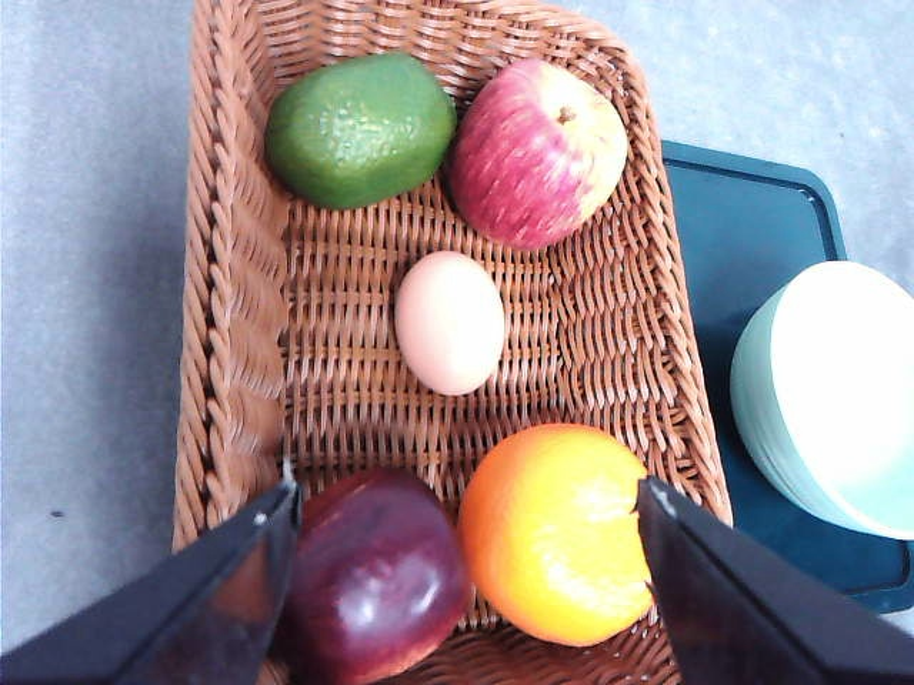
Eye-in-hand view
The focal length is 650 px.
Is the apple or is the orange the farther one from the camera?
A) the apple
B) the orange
A
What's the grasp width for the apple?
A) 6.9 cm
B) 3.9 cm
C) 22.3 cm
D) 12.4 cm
A
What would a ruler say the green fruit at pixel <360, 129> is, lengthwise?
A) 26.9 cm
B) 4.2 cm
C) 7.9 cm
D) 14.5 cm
C
